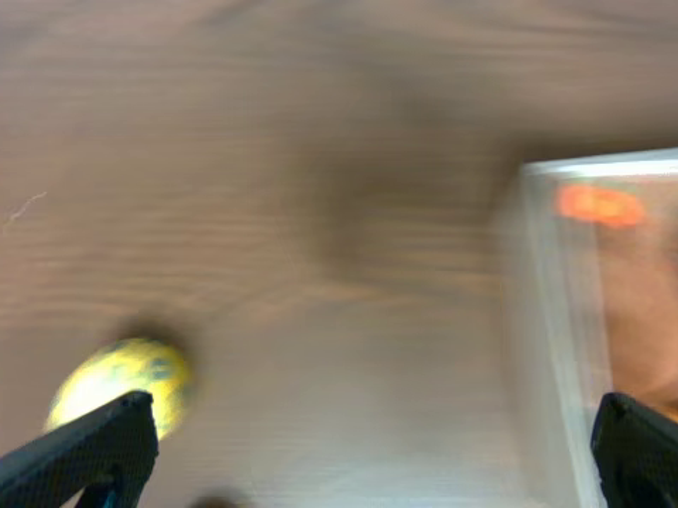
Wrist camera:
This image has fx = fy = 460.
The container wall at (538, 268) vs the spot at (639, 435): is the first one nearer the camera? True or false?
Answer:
False.
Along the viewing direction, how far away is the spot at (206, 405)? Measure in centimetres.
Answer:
Approx. 31.6 centimetres.
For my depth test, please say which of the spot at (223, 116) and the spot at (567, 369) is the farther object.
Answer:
The spot at (223, 116).
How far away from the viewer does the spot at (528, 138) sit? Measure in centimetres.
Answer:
Approx. 34.0 centimetres.
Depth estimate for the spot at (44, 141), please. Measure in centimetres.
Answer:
Approx. 37.9 centimetres.
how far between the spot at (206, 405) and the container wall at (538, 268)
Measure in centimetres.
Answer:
Approx. 24.7 centimetres.
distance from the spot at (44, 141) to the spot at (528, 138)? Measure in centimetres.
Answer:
Approx. 38.2 centimetres.
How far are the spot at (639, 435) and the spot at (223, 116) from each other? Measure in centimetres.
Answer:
Approx. 35.4 centimetres.
